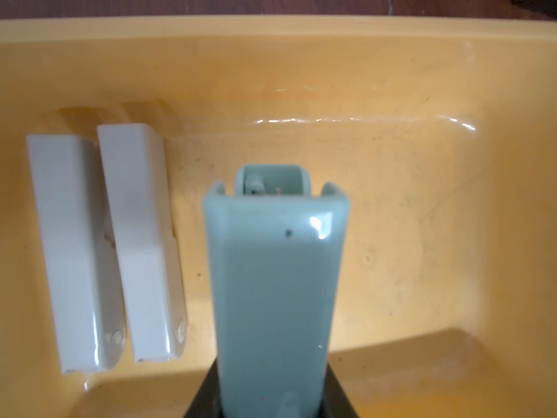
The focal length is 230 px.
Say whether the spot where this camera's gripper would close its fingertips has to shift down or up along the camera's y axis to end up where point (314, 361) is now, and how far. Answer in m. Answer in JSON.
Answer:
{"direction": "up", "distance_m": 0.017}

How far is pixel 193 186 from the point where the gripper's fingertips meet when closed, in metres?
0.113

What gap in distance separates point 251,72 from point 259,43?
0.81 inches

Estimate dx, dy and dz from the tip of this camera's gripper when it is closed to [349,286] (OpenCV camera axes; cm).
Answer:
(6.0, 0.8, 9.7)

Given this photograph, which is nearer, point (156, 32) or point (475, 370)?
point (156, 32)

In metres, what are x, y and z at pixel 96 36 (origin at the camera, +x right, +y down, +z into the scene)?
(-0.070, -0.062, 0.088)

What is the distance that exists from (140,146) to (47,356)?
0.147 meters

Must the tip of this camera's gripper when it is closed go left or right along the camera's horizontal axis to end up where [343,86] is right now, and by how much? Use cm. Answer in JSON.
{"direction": "right", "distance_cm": 4.2}

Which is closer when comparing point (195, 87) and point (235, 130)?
point (195, 87)

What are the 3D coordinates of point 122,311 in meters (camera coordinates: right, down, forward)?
(-0.110, 0.067, 0.161)

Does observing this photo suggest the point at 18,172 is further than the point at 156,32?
Yes

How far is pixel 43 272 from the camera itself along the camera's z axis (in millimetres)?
153

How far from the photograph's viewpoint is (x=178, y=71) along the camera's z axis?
4.49 inches

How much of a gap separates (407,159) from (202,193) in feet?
0.516

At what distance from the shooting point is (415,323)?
203mm

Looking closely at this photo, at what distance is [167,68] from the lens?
111 mm

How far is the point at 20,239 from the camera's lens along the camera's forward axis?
0.140 m

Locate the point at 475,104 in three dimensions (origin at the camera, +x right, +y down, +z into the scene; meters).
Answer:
(0.145, -0.072, 0.177)

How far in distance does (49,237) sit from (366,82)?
203 mm

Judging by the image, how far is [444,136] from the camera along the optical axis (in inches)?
7.31

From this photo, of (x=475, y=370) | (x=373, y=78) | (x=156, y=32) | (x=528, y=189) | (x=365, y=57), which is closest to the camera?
(x=156, y=32)

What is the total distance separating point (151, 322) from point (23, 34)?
0.141m

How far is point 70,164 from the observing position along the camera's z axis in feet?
0.419

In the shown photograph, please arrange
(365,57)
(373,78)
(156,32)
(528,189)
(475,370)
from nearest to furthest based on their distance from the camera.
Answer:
(156,32), (365,57), (373,78), (528,189), (475,370)

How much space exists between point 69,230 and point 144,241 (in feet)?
0.135

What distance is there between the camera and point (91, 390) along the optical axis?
0.173 meters

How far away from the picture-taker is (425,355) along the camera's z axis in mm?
206
